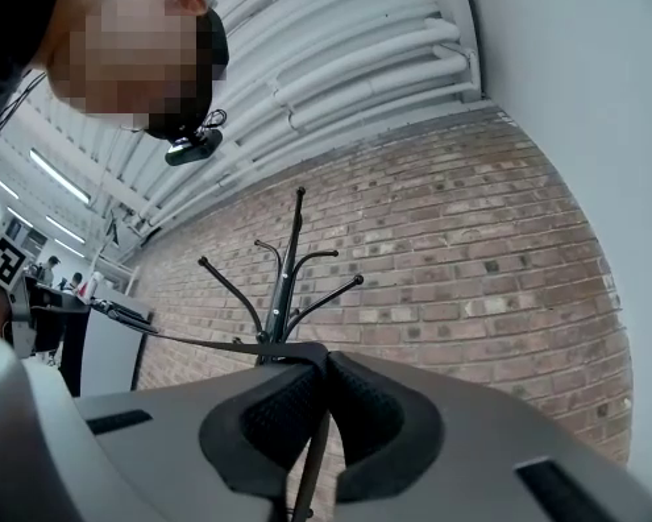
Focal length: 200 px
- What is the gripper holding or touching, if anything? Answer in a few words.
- A black strap
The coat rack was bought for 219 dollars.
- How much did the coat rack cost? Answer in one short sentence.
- The coat rack cost 219 dollars.
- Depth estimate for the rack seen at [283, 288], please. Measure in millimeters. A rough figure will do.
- It's about 471 millimetres away.
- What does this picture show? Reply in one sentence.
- A gripper with black pads is in front of a dark coat rack and a brick wall, with a person wearing a head-mounted device at the upper left.
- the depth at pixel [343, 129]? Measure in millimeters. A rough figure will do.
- Around 1078 millimetres.
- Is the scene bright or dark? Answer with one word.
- Bright
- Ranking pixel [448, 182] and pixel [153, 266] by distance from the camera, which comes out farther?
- Pixel [153, 266] is farther.
